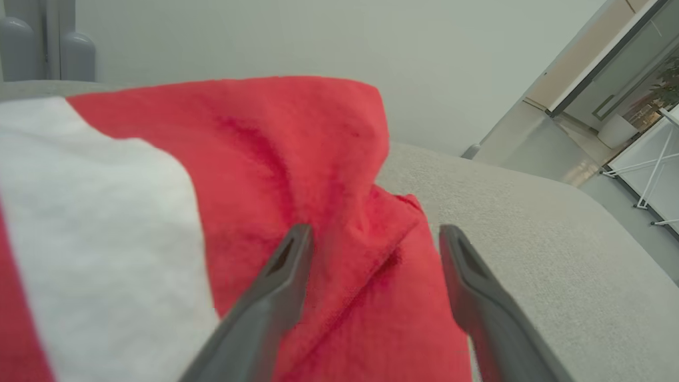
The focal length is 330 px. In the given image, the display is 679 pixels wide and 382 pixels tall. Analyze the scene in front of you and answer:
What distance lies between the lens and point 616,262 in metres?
0.489

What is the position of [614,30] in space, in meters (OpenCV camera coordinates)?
(2.663, -1.567, 2.963)

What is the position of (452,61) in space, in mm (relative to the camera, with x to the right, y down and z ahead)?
(254, -291, 730)

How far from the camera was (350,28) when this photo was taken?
60.4cm

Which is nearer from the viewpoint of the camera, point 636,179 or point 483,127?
point 483,127

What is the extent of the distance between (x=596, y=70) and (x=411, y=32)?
3.737 metres

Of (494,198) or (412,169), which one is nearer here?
(412,169)

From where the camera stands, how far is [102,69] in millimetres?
529

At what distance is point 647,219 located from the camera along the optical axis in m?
2.562

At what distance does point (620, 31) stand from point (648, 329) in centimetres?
391.8

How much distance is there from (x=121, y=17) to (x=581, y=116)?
4.626 metres

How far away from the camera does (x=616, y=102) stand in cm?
368.1

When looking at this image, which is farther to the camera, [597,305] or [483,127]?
[483,127]

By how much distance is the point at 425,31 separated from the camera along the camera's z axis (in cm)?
65.3

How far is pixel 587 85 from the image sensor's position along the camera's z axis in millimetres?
3339

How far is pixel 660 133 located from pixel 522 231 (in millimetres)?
3472

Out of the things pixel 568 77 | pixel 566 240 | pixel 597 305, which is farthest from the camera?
pixel 568 77

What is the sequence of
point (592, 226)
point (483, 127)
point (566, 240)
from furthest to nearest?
point (483, 127) > point (592, 226) > point (566, 240)

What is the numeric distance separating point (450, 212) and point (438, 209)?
0.019 m

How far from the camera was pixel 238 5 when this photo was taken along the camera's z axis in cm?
52.5

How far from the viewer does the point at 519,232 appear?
395 millimetres

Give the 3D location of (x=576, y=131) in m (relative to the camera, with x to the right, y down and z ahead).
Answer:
(2.768, -0.699, 3.634)

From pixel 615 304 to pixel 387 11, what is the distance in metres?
0.587
